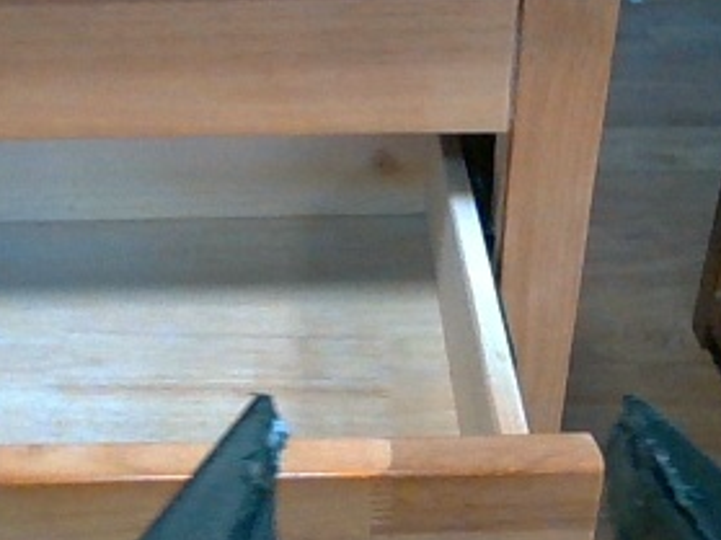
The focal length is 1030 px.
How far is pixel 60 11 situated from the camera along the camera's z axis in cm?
37.5

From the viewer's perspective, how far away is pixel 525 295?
0.463m

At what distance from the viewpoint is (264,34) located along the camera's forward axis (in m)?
0.383

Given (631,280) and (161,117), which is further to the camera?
(631,280)

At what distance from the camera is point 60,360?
18.39 inches

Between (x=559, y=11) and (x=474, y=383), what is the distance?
0.143 m

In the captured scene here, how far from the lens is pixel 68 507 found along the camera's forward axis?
0.277 meters

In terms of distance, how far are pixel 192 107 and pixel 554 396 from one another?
22.5 cm

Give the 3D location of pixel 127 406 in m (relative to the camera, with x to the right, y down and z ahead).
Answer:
(-0.100, 0.058, 0.445)

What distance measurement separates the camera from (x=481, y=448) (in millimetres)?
280

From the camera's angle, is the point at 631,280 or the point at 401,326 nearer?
the point at 401,326

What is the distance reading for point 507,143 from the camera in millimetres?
421

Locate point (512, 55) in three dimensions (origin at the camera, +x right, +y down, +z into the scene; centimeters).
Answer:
(5.9, -8.3, 39.3)

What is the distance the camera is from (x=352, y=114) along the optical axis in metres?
0.406

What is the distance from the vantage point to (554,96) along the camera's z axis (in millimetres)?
404

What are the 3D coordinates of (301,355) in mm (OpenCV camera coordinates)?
(-27, 38, 469)

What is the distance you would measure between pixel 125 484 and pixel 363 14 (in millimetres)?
196

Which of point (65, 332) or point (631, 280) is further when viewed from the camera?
point (631, 280)

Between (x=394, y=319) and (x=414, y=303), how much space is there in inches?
0.64

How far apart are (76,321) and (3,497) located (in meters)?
0.222

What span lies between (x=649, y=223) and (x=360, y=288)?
656mm
